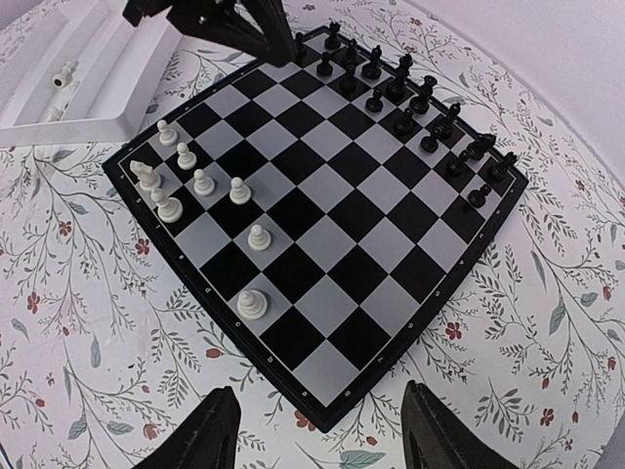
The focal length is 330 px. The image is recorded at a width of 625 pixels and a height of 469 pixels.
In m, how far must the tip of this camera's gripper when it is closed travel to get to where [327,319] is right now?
0.12

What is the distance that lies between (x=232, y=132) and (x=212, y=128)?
0.76 inches

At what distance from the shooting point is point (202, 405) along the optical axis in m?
0.08

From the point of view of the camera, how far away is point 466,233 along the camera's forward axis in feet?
0.81

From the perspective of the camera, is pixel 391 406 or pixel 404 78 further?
pixel 404 78

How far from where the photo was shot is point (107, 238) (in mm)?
242

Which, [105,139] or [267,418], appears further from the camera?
[105,139]

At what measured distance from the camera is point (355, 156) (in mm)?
264

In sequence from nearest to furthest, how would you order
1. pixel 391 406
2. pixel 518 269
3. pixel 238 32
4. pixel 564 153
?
1. pixel 238 32
2. pixel 391 406
3. pixel 518 269
4. pixel 564 153

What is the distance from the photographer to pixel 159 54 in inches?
11.49

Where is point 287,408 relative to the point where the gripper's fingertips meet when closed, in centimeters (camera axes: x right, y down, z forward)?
(-1.9, 6.9, 11.3)

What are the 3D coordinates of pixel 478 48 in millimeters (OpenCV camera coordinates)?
(232, -260, 383)

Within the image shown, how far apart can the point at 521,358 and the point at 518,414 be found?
0.05m

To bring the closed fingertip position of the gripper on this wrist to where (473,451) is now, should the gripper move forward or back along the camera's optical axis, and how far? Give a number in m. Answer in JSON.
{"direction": "back", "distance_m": 0.038}

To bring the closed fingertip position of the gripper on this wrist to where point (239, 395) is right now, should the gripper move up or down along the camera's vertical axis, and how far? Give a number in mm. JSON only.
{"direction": "down", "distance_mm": 60}

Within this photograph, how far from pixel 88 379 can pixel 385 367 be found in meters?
0.22

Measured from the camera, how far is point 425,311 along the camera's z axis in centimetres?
22.2

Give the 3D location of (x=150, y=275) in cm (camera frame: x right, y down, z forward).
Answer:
(-12.5, 3.3, 23.4)

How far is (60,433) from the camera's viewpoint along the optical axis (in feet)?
0.58

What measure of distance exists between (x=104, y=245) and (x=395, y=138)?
10.37 inches

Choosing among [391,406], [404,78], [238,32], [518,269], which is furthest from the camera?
[404,78]

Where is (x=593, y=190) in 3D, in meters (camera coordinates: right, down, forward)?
(0.332, -0.050, 0.297)

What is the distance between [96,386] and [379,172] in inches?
11.06

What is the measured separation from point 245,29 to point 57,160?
0.785ft

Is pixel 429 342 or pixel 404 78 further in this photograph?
pixel 404 78

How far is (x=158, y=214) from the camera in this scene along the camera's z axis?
23.5 centimetres

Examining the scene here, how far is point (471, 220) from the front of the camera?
250 millimetres
